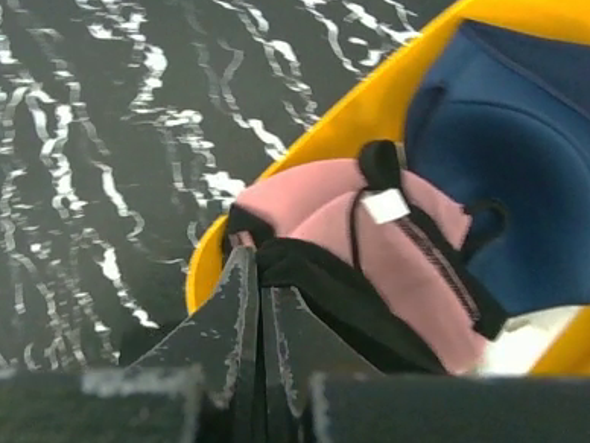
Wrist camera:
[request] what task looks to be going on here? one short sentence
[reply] The gripper seems to be picking up or placing a pink and black fabric item at a yellow container.
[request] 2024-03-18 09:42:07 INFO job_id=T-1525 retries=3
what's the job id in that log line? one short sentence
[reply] The job id is T-1525.
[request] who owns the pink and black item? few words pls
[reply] Can't tell from the photo.
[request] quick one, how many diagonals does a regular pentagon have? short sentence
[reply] A regular pentagon has five diagonals.
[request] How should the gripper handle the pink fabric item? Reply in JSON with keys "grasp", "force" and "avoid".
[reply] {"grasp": "pinch a fold of the fabric", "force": "light but firm enough not to slip", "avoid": "snagging the zipper or the loop"}
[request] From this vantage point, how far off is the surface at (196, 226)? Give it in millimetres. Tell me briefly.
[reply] About 504 millimeters from the camera.
